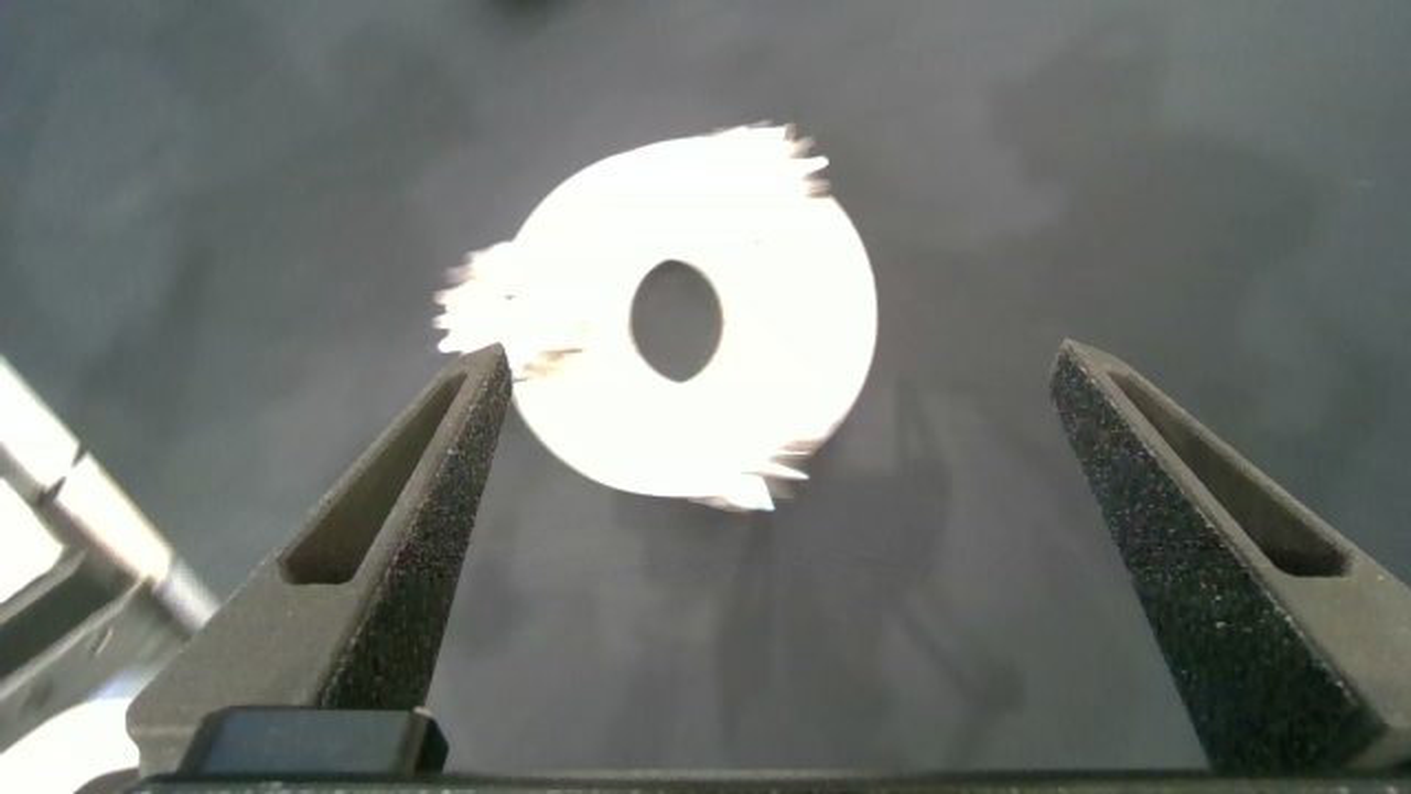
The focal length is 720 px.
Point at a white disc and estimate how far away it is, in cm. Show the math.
Location: (713, 201)
Endpoints: (554, 453), (817, 179)
Size in the image = √((817 - 554)² + (453 - 179)²) = 380 px
True size ≈ 15.2 cm
Distance = focal length × true size / size in the image = 720 × 15.2 / 380 = 28.8 cm
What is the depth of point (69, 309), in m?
0.330
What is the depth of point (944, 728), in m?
0.287
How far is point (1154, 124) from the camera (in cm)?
26.6
